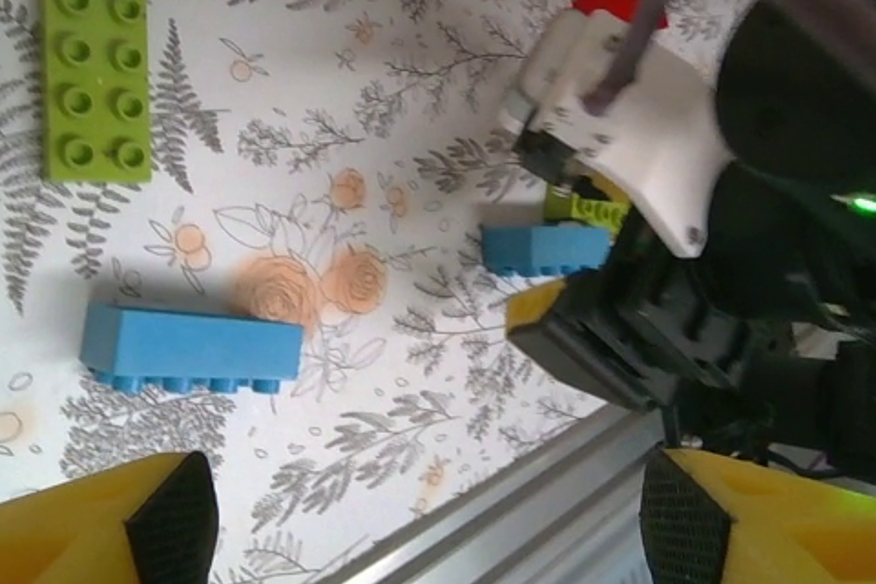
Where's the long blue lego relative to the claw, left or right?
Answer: left
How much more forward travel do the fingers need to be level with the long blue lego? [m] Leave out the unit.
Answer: 0.112
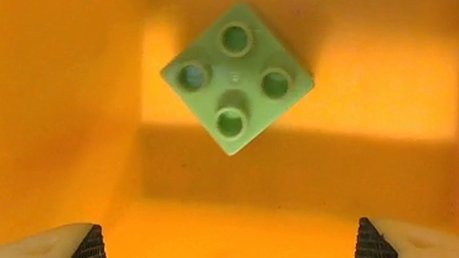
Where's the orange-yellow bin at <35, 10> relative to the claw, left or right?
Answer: left
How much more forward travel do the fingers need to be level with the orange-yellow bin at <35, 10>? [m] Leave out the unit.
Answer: 0.030
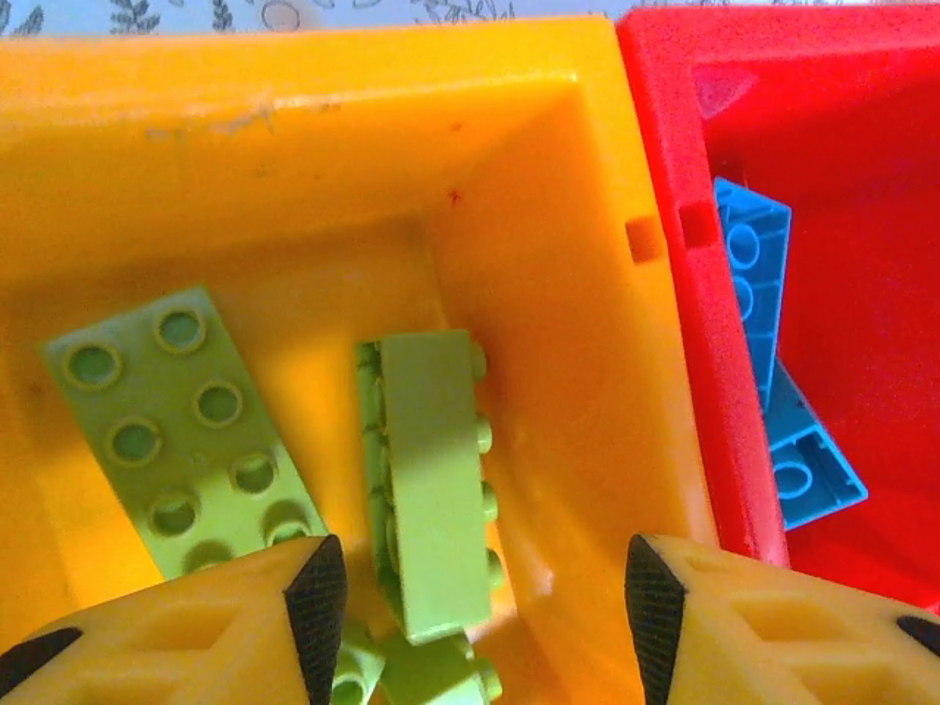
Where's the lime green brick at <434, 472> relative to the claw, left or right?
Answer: left
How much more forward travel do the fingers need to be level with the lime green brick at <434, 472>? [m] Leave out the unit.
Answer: 0.027
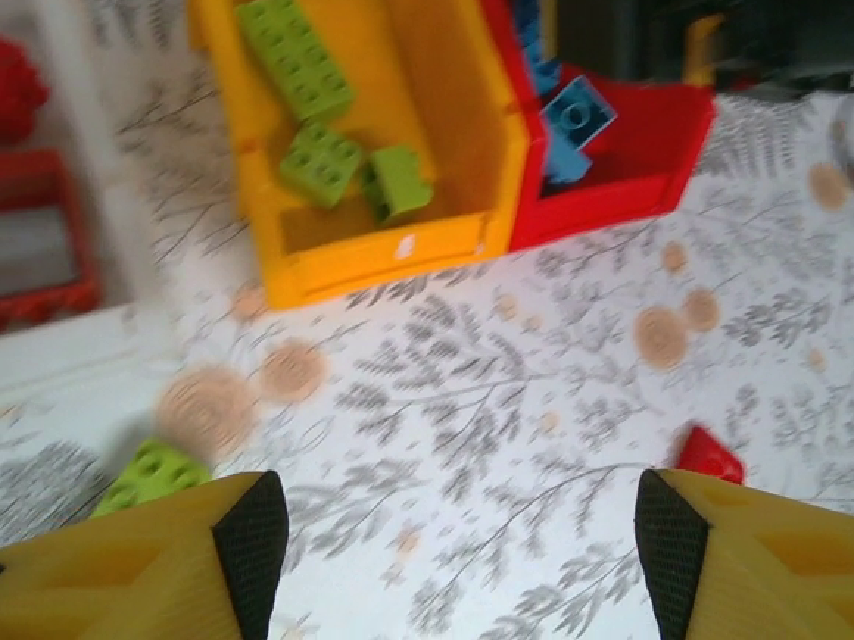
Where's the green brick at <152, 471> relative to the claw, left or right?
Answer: left
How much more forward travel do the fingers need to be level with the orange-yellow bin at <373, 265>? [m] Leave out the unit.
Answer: 0.168
